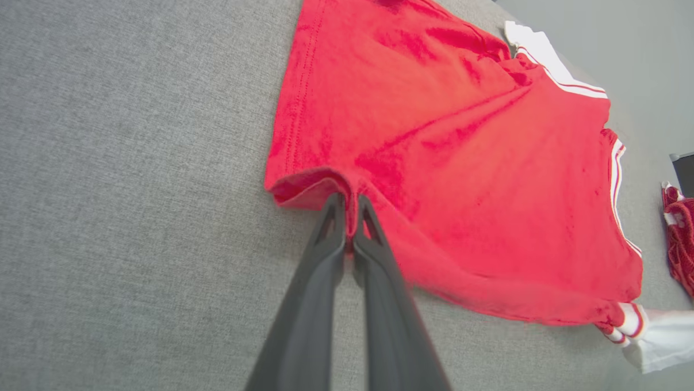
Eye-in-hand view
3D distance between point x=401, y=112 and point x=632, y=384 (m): 0.438
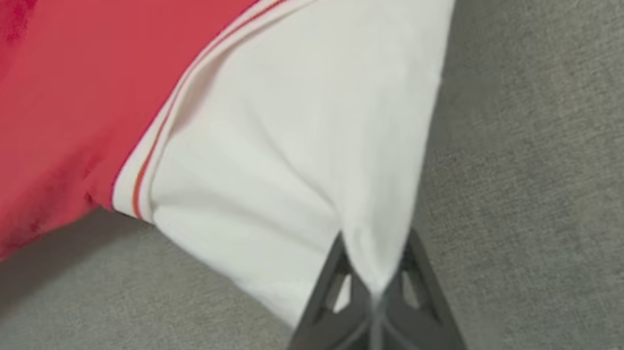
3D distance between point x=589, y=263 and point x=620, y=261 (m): 0.007
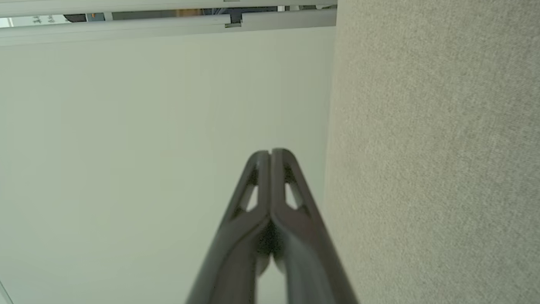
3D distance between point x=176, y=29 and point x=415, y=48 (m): 0.636
